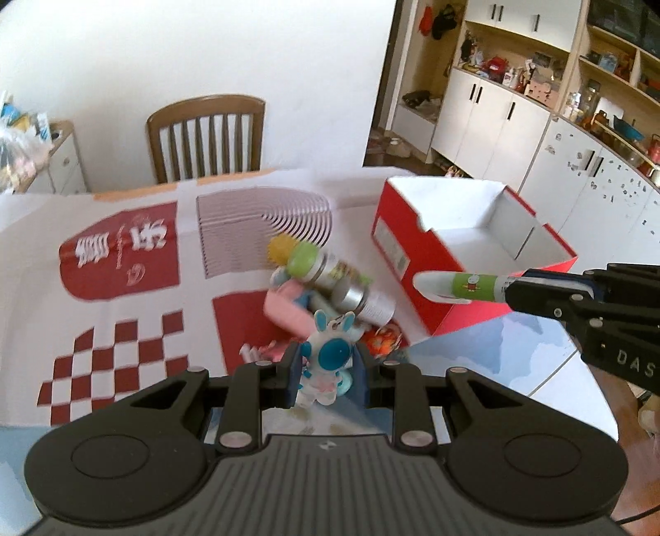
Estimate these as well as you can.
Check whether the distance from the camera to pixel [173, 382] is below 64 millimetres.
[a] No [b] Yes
a
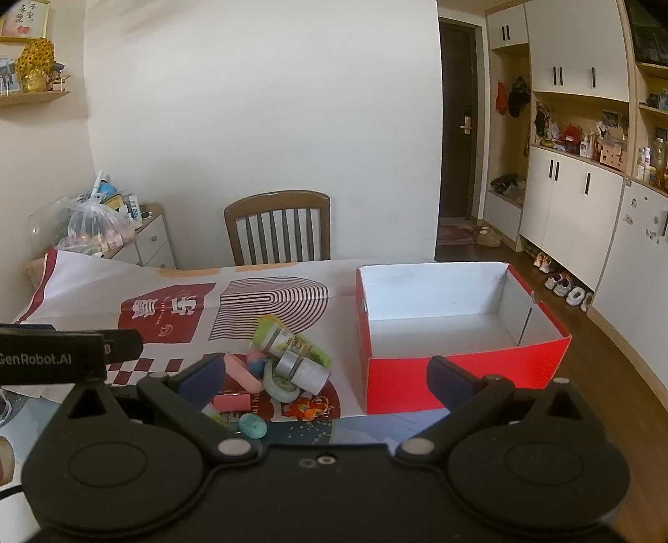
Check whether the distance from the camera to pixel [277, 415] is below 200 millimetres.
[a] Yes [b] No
b
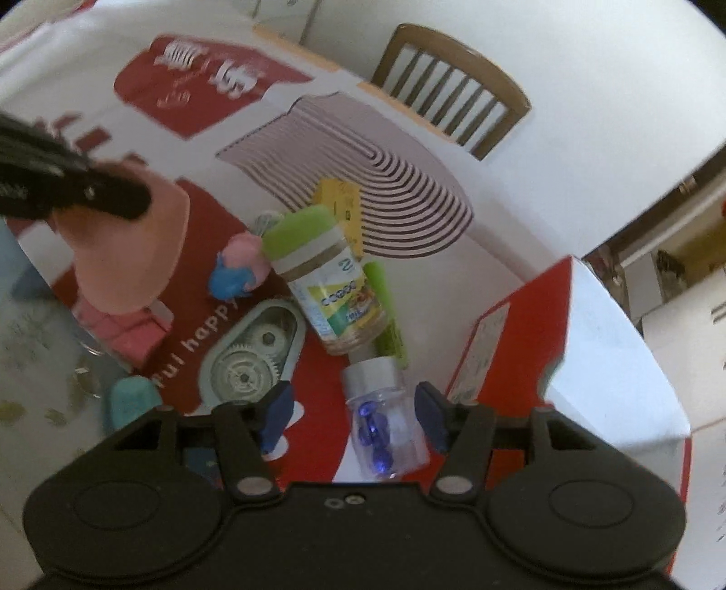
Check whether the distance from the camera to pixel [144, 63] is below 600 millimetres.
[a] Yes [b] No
a
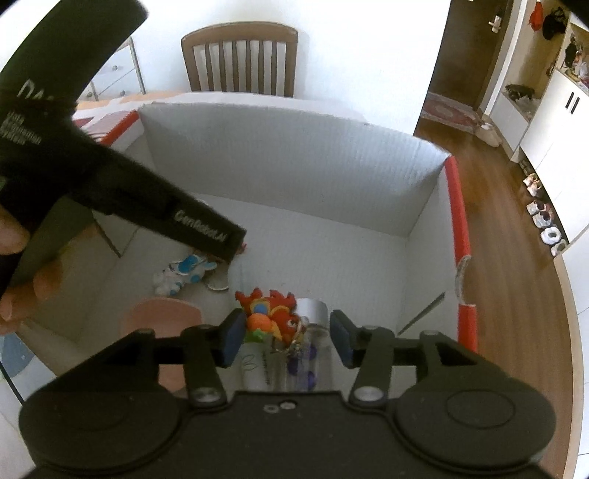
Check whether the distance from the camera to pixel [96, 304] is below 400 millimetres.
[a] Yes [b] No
a
